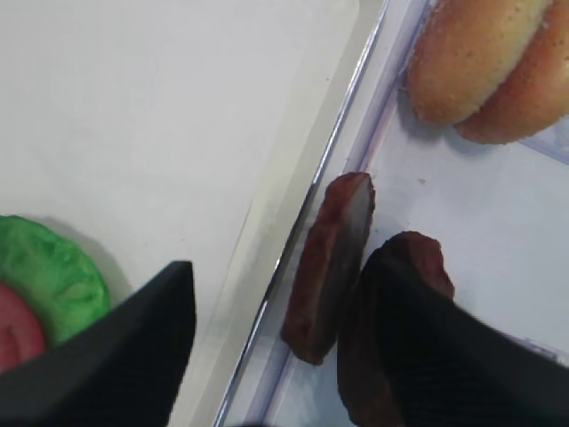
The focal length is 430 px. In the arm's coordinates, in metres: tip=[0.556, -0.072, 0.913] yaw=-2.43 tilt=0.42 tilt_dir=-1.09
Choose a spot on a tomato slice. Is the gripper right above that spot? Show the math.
Tomato slice: at (22, 338)
Spot straight below the gripper: (261, 250)
Gap right in the picture ≈ -0.111 m
Gap up in the picture ≈ -0.037 m
Picture right, in the arm's axes = (cos(yaw), sin(yaw)) = (cos(-2.43), sin(-2.43)) = (-0.757, -0.653)
Picture up, in the arm's axes = (-sin(yaw), cos(yaw)) = (0.653, -0.757)
Move = gap right × picture right + gap up × picture up = -0.111 × (-0.757, -0.653) + (-0.037) × (0.653, -0.757) = (0.060, 0.100) m
New position = tip + move = (0.556, -0.072) + (0.060, 0.100) = (0.616, 0.028) m
Distance to move = √(0.060² + 0.100²) = 0.117 m
Lined up (within 0.02 m)? 0.117 ≥ 0.02, so no
